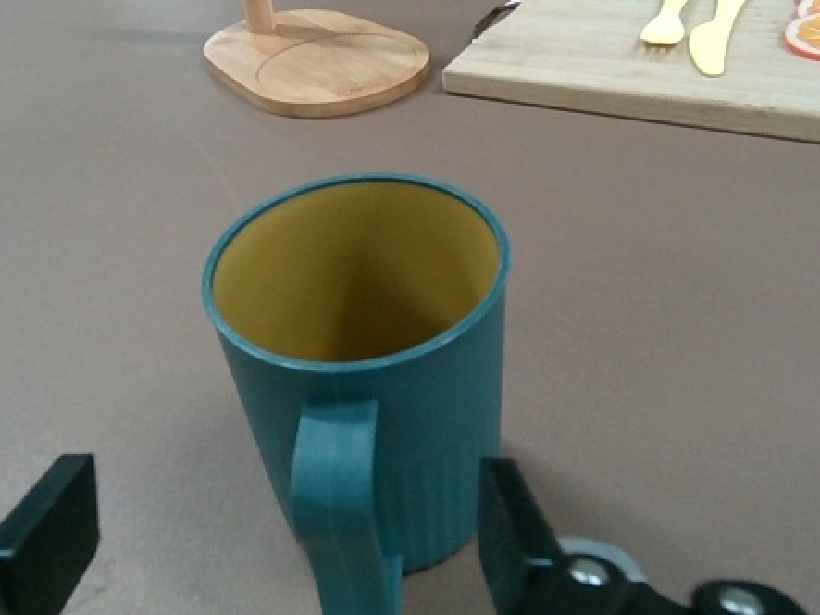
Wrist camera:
If the two objects were actually the same size, which would look bigger in the image, the handle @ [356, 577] or the cup?
Answer: the handle
If fog creeps into the image from the bottom edge, which of the handle or the cup is swallowed first?
Answer: the handle
To stretch a string straight from the camera to one object, which needs the longer string, the handle or the cup?
Answer: the cup
Which side edge, right or left, would the cutting board @ [567, 52] leave the frame through if it took the longest horizontal path out?
Answer: left
Which half of a non-mirrored copy of this photo contains the part of the cutting board @ [567, 52], right or left?
Answer: right
If detections are sorted by top-left-origin y in descending order, which comes first, the handle or the cup?
Answer: the handle
